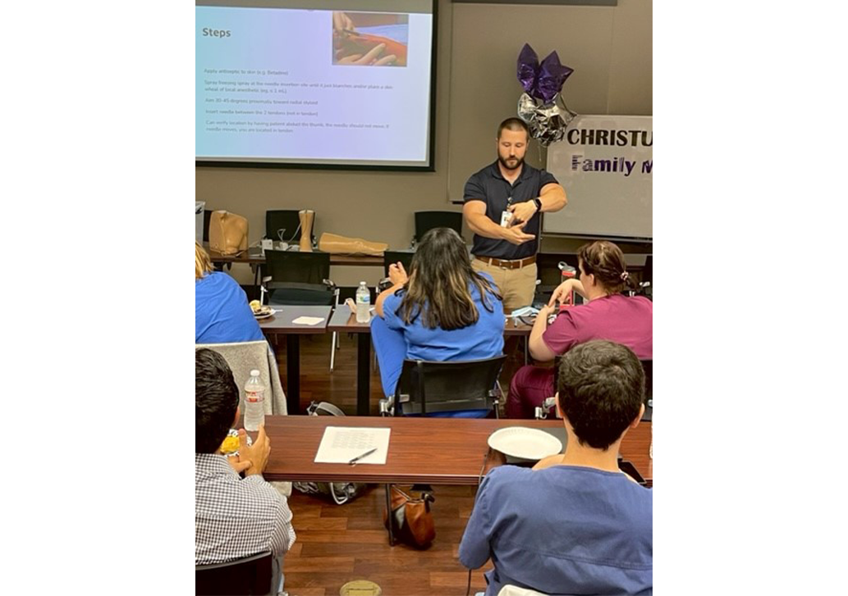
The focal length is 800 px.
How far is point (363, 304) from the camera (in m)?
3.982
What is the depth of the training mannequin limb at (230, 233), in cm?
619.9
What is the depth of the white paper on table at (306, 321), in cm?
395.9
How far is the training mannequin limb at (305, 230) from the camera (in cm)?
643.0
